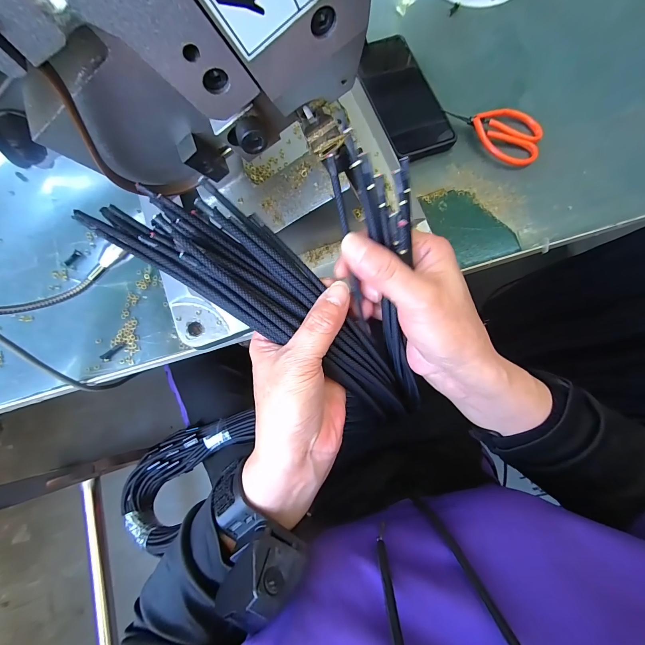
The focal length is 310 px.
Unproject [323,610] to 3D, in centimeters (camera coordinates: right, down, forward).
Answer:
(0.0, 14.3, 15.2)

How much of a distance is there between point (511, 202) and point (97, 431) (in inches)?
53.05

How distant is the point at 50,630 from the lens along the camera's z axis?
902mm

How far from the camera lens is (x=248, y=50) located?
0.379 feet

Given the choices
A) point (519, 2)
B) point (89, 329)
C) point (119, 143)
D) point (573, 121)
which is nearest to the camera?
point (119, 143)

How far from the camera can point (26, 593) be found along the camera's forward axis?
0.935 metres

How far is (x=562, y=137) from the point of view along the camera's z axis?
1.187 feet

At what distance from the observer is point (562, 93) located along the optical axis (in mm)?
371

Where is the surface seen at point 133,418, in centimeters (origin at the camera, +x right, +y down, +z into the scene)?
(-70.2, 35.6, 113.8)

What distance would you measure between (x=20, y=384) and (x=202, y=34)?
346 mm

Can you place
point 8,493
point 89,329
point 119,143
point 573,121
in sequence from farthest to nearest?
point 8,493, point 573,121, point 89,329, point 119,143

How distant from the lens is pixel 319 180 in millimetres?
227

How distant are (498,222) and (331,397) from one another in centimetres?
28.5

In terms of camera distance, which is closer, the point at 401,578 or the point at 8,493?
the point at 401,578

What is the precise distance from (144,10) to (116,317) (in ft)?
0.914

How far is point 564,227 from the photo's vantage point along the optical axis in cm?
33.8

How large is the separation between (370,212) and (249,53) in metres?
0.086

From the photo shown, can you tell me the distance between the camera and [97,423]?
1.078 m

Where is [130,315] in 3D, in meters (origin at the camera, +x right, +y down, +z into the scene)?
(-0.193, -0.007, 0.307)

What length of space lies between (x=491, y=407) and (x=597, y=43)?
1.652 feet

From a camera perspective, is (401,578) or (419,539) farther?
(419,539)

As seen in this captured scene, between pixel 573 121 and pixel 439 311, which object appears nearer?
pixel 439 311

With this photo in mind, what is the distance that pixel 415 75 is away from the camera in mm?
372
